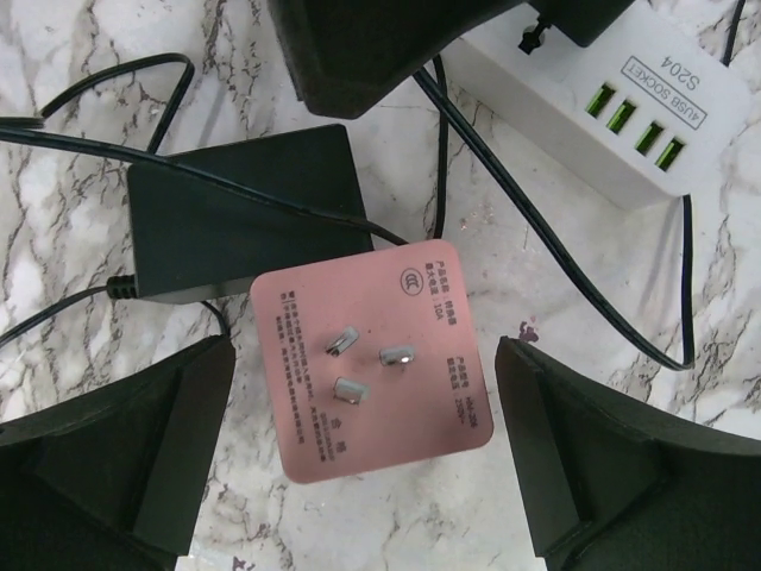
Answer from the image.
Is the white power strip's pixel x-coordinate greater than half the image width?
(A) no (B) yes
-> B
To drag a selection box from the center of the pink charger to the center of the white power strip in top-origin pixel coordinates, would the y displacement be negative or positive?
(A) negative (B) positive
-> A
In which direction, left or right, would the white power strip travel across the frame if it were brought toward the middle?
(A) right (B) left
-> B
